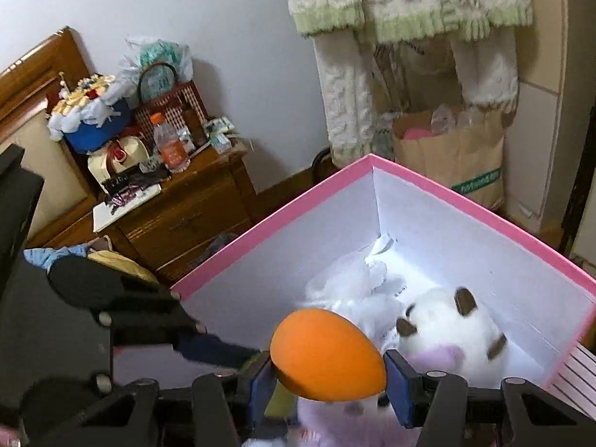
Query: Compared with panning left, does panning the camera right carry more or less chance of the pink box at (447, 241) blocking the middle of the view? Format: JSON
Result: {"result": "more"}
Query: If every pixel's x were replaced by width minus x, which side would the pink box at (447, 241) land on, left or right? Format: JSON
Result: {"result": "left"}
